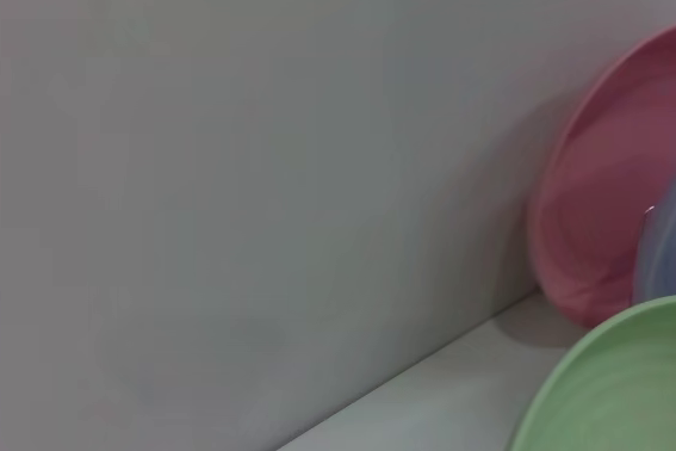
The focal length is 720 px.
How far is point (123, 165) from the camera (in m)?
0.316
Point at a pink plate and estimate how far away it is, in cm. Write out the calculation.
Position in the image: (620, 150)
Edges: (558, 307), (666, 31)
Apparent size = √((666 − 558)² + (307 − 31)²) = 296 px
Real size ≈ 17.1 cm
Distance from the camera = focal length × real size ÷ apparent size = 720 × 17.1 ÷ 296 = 41.6 cm
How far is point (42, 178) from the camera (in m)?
0.301
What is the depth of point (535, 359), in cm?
48.4
